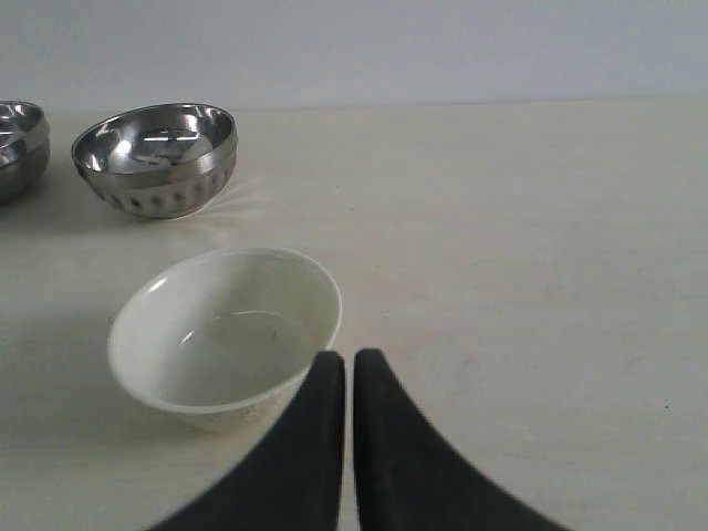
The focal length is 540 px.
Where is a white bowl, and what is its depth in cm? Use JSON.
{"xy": [219, 336], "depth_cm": 35.9}
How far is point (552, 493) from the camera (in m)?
0.273
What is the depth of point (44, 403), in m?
0.331
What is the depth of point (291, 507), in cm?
6.3
